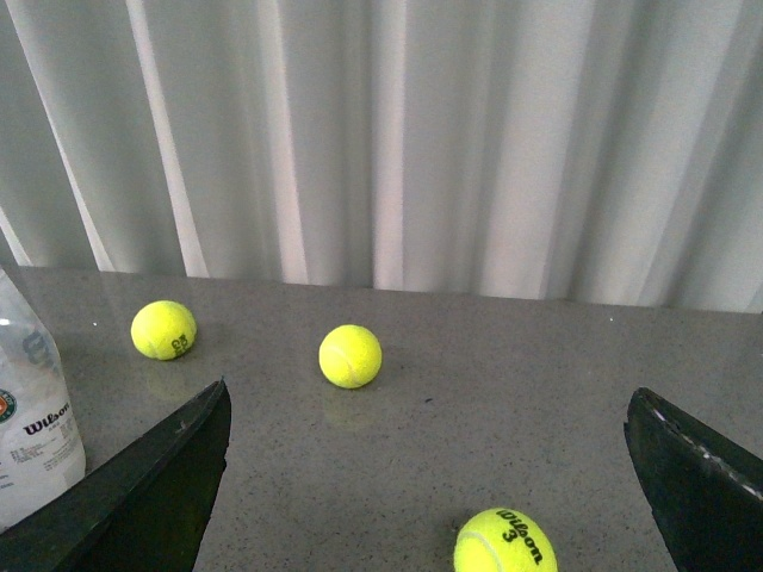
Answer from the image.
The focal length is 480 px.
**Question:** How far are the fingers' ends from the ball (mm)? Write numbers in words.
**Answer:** Two hundred fifty-three millimetres.

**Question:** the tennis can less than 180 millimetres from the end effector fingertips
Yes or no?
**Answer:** No.

